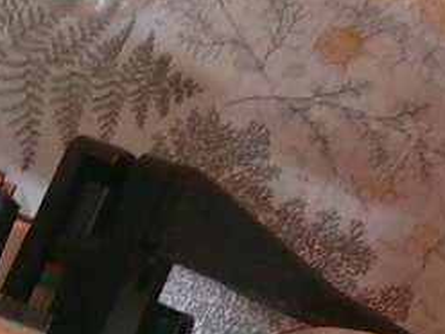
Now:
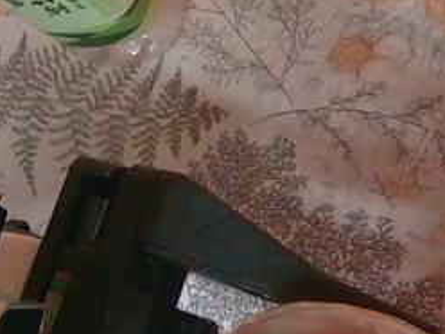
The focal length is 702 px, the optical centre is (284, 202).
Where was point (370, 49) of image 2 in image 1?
[360, 44]
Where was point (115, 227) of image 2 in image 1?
[122, 224]
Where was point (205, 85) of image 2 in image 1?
[179, 55]
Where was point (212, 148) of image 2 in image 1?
[181, 123]
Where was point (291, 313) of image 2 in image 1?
out of view
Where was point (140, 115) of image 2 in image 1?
[105, 77]
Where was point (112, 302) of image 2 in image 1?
[113, 308]
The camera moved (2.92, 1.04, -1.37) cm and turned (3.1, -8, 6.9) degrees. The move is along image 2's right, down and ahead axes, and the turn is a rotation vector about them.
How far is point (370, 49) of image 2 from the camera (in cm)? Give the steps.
Match in image 1: (360, 44)
Lens distortion: small
Corrected for the turn = (360, 44) rotated by (-3.1, 8, -6.9) degrees = (442, 66)
Shift in x = 442 - 370 = 72 px
Pixels from centre = 442 - 284 = 158 px
Depth = (focal length × move right - pixels from centre × move ahead) / shift = (702 × 2.92 - 158 × (-1.37)) / 72 = (2049.84 - (-216.46)) / 72 = 2266.3 / 72 = 31.5 cm
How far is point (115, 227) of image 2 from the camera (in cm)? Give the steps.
Match in image 1: (122, 224)
Lens distortion: small
Corrected for the turn = (122, 224) rotated by (-3.1, 8, -6.9) degrees = (228, 274)
Shift in x = 228 - 115 = 113 px
Pixels from centre = 228 - 284 = -56 px
Depth = (focal length × move right - pixels from centre × move ahead) / shift = (702 × 2.92 - (-56) × (-1.37)) / 113 = (2049.84 - 76.72) / 113 = 1973.12 / 113 = 17.5 cm
